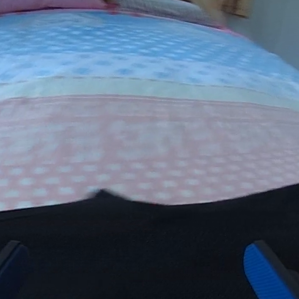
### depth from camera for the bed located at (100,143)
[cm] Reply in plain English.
Depth: 29.1 centimeters.

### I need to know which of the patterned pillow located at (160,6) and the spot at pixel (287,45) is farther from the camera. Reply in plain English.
The spot at pixel (287,45) is deeper.

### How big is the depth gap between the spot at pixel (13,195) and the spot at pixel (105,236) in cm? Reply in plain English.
Something like 2.8 centimeters.

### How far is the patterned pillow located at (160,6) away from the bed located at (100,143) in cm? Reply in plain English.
Straight line: 141.6 centimeters.

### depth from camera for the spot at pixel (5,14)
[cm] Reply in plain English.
The camera is 102.5 centimeters from the spot at pixel (5,14).

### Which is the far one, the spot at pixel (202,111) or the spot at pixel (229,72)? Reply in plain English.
The spot at pixel (229,72) is further.

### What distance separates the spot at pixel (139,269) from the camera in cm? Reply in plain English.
Estimated at 16.4 centimeters.

